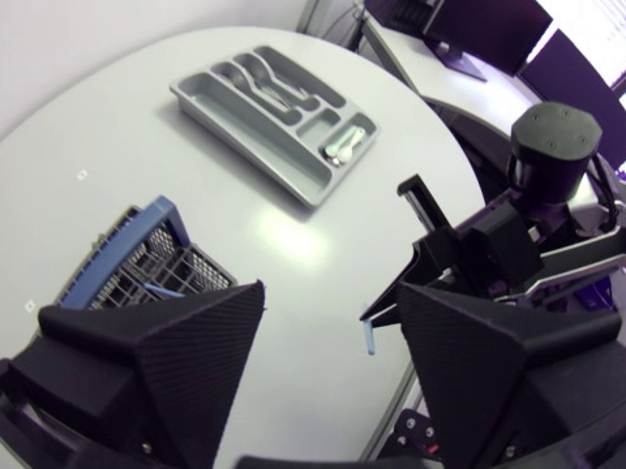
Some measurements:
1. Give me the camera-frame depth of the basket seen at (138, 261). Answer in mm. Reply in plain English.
The z-distance from the camera to the basket seen at (138, 261) is 256 mm.
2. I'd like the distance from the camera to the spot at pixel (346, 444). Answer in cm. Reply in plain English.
Along the camera's viewing axis, the spot at pixel (346, 444) is 33.9 cm out.
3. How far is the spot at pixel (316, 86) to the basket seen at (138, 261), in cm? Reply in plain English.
The segment joining the spot at pixel (316, 86) and the basket seen at (138, 261) has a length of 53.1 cm.
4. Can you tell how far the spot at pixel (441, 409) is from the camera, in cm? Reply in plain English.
Seen from the camera, the spot at pixel (441, 409) lies at a depth of 6.7 cm.
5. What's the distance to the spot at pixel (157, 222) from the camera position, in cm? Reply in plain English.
Along the camera's viewing axis, the spot at pixel (157, 222) is 19.1 cm out.
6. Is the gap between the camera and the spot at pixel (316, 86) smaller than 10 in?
no
